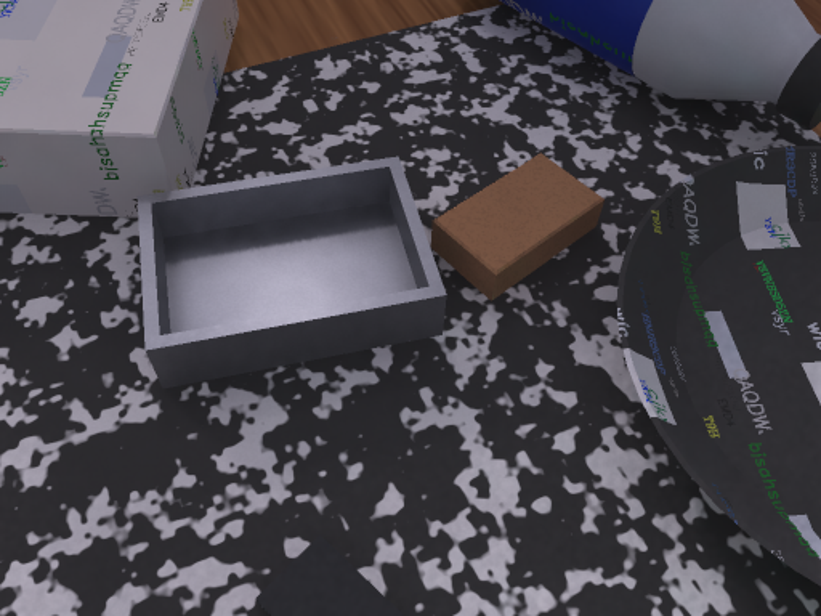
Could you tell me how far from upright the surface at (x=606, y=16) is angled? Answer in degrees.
around 5 degrees
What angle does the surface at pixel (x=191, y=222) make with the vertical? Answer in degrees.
around 0 degrees
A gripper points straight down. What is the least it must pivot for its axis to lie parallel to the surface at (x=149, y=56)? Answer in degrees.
around 90 degrees
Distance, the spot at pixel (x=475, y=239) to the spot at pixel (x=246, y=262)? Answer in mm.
around 73 millimeters
